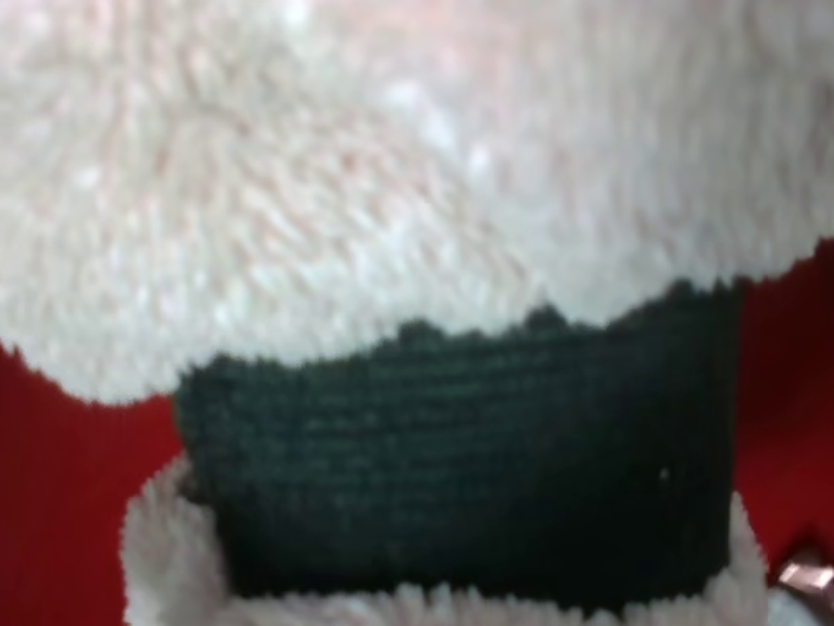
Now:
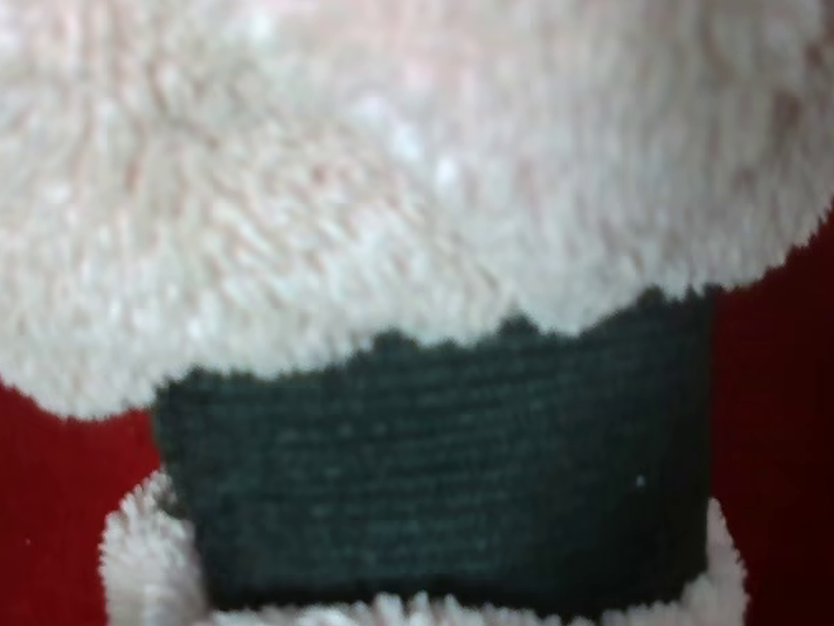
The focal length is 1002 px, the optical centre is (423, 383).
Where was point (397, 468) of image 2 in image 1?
moved
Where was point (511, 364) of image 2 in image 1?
moved
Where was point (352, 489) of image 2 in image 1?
moved
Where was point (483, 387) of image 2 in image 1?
moved
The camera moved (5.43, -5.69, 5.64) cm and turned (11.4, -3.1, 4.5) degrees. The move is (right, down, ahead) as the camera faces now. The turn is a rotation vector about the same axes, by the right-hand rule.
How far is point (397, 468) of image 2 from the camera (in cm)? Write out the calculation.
Match in image 1: it moved, so can't triangulate
Depth by eye ≈ 7.5 cm
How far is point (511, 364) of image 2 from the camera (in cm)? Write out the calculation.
Match in image 1: it moved, so can't triangulate
Depth by eye ≈ 7.2 cm
